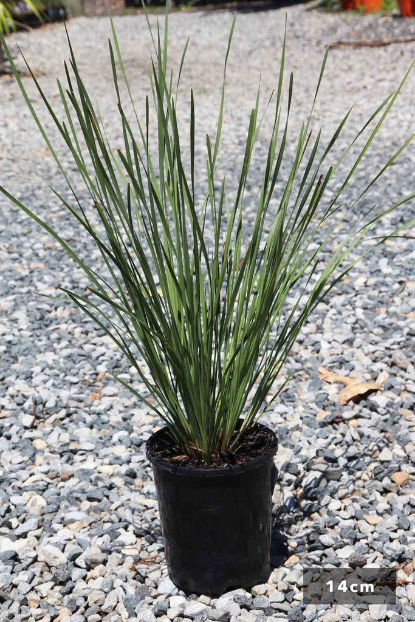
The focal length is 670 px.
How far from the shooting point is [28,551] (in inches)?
66.8

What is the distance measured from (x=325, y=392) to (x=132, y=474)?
2.36ft

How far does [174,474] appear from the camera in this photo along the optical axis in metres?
1.41

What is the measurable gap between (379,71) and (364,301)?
457cm

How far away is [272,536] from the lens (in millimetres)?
1712

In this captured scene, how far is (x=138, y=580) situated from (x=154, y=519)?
22cm

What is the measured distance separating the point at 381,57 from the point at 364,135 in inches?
108

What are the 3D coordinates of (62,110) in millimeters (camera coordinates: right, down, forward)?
(-1245, -1723, 5789)

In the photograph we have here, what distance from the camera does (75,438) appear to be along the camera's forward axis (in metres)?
2.13

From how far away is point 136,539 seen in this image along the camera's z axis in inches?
68.4

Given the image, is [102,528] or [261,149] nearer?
[102,528]

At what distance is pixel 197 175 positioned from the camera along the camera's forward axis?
4.43 meters

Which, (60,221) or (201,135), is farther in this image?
(201,135)

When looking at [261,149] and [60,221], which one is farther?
[261,149]

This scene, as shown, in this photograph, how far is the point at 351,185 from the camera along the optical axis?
13.1 feet

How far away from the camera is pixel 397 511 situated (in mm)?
1773

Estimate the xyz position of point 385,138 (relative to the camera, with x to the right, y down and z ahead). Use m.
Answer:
(1.26, -1.22, 4.76)

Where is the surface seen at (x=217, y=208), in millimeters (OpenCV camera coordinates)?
(55, -578, 3775)

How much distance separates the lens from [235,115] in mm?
5566

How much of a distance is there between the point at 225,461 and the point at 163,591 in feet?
1.18

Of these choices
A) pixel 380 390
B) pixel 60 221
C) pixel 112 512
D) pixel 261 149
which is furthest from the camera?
pixel 261 149

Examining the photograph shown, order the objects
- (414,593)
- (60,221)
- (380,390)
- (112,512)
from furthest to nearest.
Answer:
1. (60,221)
2. (380,390)
3. (112,512)
4. (414,593)

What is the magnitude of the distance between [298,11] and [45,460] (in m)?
9.80
